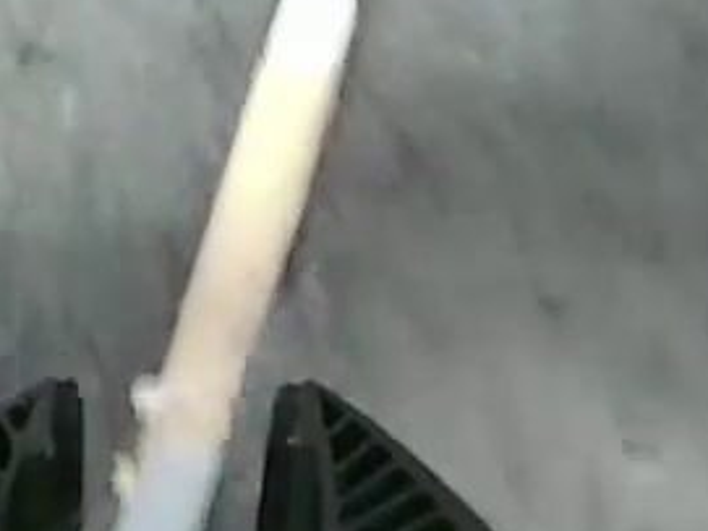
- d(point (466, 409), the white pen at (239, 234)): 1.7 in
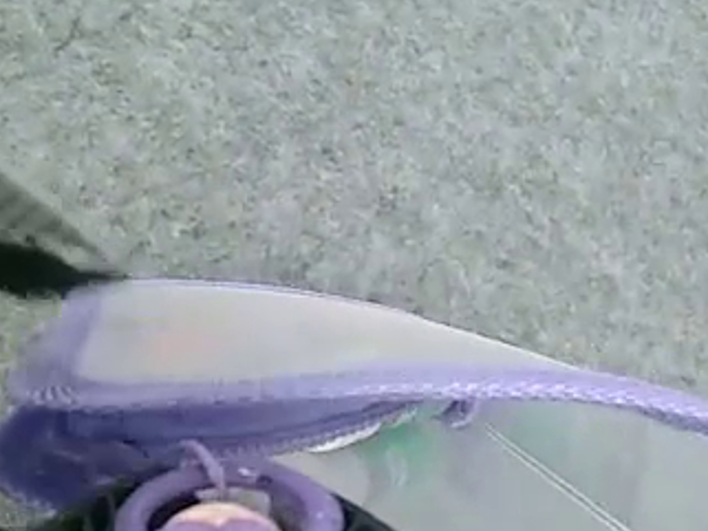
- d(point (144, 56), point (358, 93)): 3.2 in
